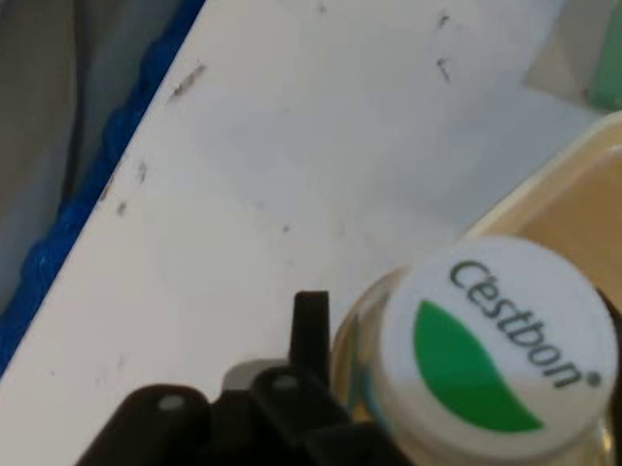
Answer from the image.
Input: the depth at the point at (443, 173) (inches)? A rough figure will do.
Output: Roughly 14 inches.
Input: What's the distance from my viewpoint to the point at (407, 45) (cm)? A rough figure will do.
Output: Roughly 37 centimeters.
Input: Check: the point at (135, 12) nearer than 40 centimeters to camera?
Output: Nope.
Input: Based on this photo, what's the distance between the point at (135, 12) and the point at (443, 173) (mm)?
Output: Roughly 335 millimeters.
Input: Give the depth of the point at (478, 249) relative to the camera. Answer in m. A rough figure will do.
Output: Roughly 0.16 meters.
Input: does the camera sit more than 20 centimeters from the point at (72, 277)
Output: Yep.
